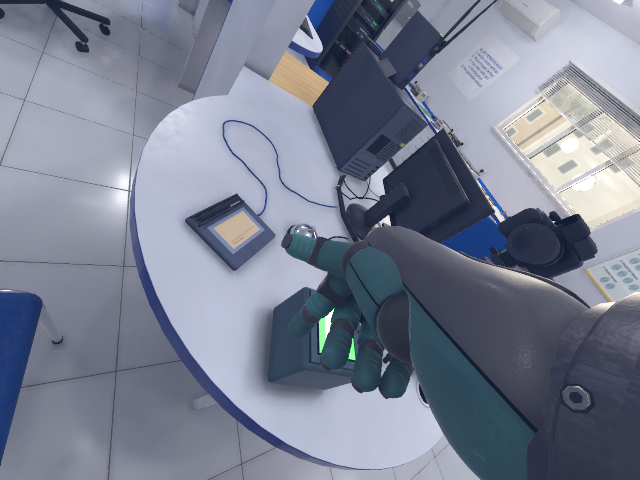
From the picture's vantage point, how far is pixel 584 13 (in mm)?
3061

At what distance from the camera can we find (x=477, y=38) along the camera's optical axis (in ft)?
12.884

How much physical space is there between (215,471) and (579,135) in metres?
6.195

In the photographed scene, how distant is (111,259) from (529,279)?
1352mm

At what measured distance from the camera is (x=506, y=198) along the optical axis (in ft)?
11.193

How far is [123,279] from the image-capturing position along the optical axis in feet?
3.490

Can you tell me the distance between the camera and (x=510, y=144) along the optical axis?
3.525m

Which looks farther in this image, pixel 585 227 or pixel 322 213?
pixel 322 213

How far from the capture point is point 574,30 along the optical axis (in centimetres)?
311.0

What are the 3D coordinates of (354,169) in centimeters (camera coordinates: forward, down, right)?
(108.6, -29.0, 14.2)

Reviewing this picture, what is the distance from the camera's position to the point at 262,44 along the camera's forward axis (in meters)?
1.006

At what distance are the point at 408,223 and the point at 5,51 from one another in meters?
1.987

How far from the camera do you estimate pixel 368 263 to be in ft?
0.337

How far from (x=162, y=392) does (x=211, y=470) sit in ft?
1.054

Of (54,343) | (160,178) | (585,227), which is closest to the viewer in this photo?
(585,227)

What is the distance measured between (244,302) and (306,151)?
67.4 centimetres

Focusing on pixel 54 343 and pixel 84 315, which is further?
pixel 84 315

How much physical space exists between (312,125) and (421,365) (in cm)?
122.0

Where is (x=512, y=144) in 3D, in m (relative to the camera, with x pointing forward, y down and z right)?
(3.508, -1.267, 2.555)

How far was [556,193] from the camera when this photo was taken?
3.118 meters

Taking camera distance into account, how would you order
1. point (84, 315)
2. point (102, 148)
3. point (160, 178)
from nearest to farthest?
point (160, 178), point (84, 315), point (102, 148)

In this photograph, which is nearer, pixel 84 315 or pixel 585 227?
pixel 585 227

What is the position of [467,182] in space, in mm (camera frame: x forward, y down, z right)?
(719, -156, 401)
